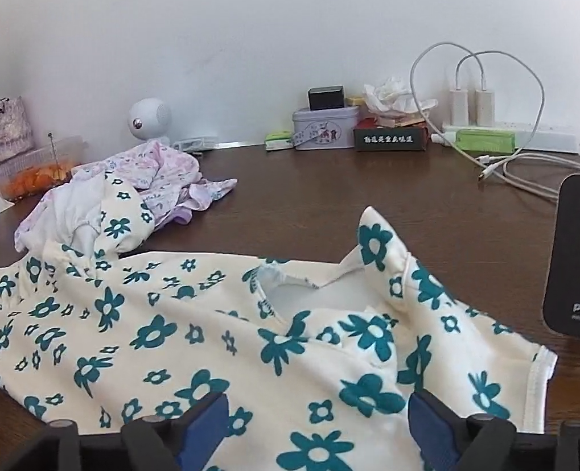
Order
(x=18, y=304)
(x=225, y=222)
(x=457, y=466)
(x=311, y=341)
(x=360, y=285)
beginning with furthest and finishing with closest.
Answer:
(x=225, y=222) → (x=18, y=304) → (x=360, y=285) → (x=311, y=341) → (x=457, y=466)

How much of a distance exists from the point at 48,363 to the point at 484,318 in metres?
0.282

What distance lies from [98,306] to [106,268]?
79 mm

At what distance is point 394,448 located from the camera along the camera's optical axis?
0.516 ft

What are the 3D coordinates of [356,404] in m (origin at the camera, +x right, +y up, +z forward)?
(0.028, -0.072, 0.171)

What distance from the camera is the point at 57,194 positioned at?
470 millimetres

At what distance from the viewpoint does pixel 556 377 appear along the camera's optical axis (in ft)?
0.614

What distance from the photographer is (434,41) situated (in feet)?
2.027

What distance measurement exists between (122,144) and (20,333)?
2.334 feet

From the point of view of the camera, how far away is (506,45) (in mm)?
575

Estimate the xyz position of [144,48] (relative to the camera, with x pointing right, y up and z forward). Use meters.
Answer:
(-0.305, 0.398, 0.796)

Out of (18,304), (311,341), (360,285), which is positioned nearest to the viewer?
(311,341)

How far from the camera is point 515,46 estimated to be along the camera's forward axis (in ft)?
1.870

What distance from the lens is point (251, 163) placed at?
2.191 feet

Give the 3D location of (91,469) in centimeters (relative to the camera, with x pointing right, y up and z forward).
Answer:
(-4.5, -4.9, 7.5)

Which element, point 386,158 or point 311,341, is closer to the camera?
point 311,341

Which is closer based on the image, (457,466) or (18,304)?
(457,466)

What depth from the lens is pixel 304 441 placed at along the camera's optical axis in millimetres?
163

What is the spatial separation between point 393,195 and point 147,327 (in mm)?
299

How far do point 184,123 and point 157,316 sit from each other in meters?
0.657

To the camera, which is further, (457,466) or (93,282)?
(93,282)

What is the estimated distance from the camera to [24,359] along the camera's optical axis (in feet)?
0.883

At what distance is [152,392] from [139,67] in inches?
31.48
